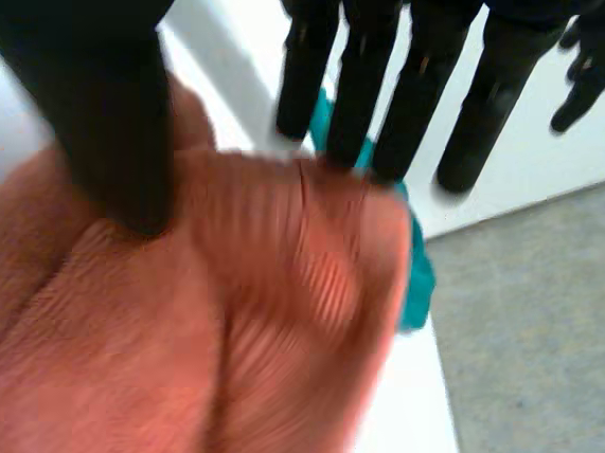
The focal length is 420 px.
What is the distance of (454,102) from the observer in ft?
2.172

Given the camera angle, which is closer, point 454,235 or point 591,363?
point 591,363

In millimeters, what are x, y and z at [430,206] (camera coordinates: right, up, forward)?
(250, 38, 811)

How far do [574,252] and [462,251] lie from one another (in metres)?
0.190

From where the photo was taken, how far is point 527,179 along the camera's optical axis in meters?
0.756

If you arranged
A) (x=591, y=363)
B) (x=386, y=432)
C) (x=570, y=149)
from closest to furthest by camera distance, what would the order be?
(x=386, y=432) → (x=591, y=363) → (x=570, y=149)

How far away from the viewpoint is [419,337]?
1.972 feet

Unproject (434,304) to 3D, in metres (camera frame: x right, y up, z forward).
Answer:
(0.248, -0.146, 0.776)

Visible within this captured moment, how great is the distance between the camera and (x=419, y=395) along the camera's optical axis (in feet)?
1.605

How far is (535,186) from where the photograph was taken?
2.509ft

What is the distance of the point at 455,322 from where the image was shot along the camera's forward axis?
0.733m

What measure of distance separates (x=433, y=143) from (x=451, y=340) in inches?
13.43

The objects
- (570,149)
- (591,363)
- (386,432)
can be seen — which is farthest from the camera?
(570,149)

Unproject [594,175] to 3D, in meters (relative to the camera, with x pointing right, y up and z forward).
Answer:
(0.525, 0.092, 0.739)

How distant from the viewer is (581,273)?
0.675m

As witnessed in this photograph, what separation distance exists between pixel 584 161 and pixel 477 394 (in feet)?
1.459

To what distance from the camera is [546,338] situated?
638 mm

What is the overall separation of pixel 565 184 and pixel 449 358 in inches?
15.16

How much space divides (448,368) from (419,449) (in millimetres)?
298

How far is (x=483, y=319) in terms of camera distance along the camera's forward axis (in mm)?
710

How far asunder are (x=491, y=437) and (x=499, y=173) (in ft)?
1.445

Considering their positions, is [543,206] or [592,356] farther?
[543,206]

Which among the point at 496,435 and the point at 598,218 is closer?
the point at 496,435
